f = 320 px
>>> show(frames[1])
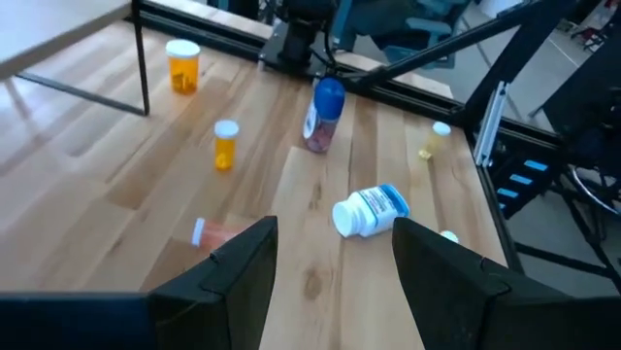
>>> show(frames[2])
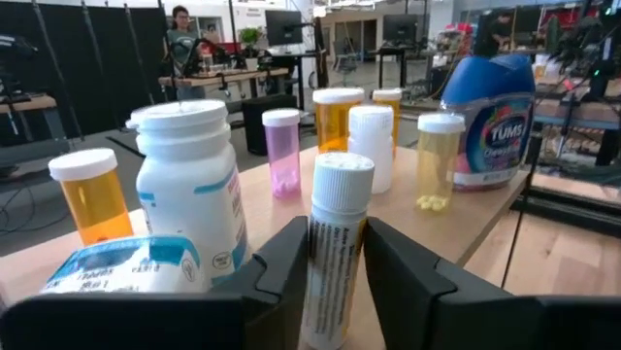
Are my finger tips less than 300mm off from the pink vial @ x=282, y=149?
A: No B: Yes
B

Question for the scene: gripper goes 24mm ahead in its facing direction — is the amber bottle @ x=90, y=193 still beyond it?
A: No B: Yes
B

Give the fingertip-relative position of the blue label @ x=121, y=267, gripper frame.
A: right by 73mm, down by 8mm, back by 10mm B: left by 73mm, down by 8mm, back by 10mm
B

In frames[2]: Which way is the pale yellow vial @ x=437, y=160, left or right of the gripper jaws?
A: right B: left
A

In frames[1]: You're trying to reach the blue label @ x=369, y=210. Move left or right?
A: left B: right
B

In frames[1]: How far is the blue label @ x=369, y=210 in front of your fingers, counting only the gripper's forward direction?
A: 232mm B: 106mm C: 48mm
A

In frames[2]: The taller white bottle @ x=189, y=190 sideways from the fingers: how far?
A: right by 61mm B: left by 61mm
B

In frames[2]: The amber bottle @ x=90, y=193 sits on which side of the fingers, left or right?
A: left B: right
A

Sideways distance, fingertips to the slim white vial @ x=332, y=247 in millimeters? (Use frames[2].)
left by 4mm

